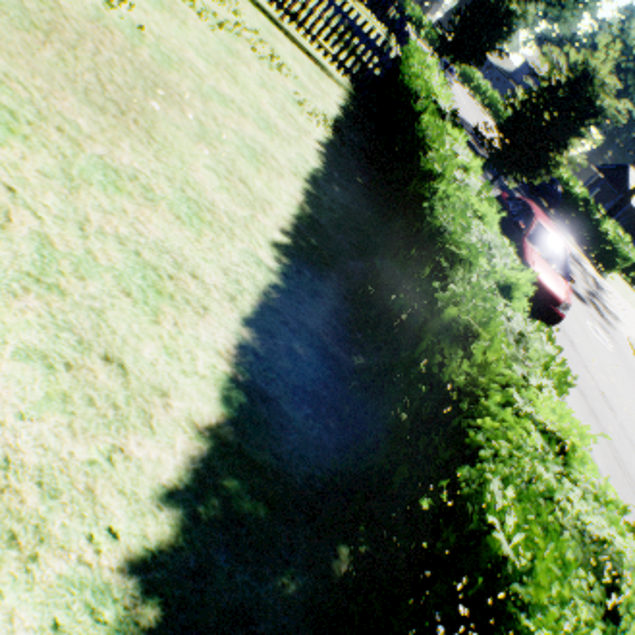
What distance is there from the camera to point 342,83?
17032mm

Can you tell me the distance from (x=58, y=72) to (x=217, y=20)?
6.60 metres

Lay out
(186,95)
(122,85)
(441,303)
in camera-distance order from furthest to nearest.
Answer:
1. (186,95)
2. (122,85)
3. (441,303)

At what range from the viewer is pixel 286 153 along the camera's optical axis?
9729 mm

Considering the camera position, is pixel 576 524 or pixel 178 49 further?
pixel 178 49

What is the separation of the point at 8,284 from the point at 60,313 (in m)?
0.34

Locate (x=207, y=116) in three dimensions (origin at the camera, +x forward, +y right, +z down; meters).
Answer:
(8.51, -1.40, -2.70)

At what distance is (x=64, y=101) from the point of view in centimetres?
627

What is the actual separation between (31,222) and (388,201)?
5.26m

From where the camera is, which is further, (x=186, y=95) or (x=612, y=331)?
(x=612, y=331)

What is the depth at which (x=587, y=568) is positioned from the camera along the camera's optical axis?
124 inches

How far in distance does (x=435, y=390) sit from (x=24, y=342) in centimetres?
268

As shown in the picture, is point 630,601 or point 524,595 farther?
point 630,601

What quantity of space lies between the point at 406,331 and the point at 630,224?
6163cm

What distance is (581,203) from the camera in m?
41.1

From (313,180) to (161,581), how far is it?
23.7ft

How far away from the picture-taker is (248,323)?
5777 millimetres

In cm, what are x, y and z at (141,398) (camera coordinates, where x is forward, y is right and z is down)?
(433, -111, 53)

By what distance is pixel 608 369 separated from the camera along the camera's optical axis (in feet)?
53.3

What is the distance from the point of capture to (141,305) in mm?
4971

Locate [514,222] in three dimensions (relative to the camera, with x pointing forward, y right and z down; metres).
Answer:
(13.89, 4.68, -2.23)

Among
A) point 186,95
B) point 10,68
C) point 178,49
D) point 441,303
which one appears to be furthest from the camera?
point 178,49

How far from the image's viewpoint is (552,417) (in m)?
4.11
